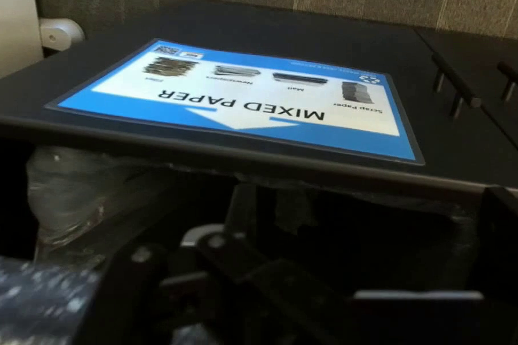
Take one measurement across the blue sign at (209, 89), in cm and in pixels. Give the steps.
True span ~ 28.9 cm
Edges: (103, 74), (406, 119)
Span in the image = sqrt((406 - 103)**2 + (119 - 74)**2) = 306 px
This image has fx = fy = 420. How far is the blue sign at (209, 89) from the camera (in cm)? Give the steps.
Distance = focal length * true span / span in the image = 420 * 28.9 / 306 = 39.7 cm
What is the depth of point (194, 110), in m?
0.351
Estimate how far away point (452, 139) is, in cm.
35.8
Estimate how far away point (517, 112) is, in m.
0.432
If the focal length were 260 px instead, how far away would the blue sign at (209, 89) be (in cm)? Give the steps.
Distance = focal length * true span / span in the image = 260 * 28.9 / 306 = 24.6 cm
